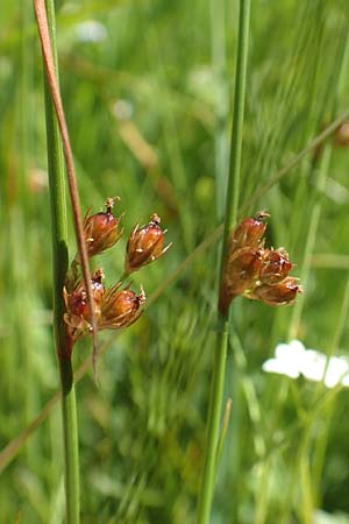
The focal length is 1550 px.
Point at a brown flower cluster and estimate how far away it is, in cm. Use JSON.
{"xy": [119, 295], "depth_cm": 10.1}
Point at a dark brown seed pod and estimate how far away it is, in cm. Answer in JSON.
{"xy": [144, 245], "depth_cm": 10.4}
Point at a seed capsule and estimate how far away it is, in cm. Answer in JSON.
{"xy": [82, 305], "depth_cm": 9.7}
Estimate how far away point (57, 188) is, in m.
0.098
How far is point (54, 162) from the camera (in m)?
0.098
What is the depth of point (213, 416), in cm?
10.9
